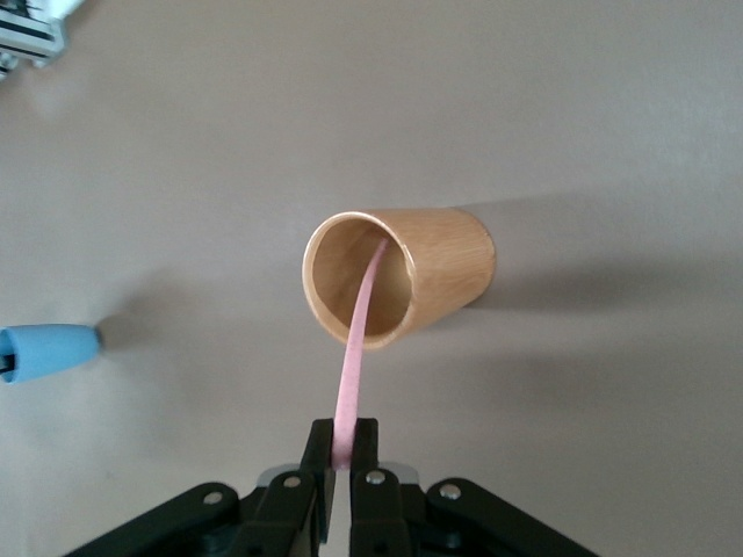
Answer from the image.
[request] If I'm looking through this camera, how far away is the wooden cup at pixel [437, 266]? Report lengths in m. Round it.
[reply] 0.27 meters
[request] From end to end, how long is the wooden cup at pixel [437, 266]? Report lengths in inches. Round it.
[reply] 5 inches
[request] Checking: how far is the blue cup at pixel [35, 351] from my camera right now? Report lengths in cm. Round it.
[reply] 59 centimeters
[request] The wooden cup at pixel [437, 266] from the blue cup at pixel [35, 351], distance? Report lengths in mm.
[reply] 593 millimeters
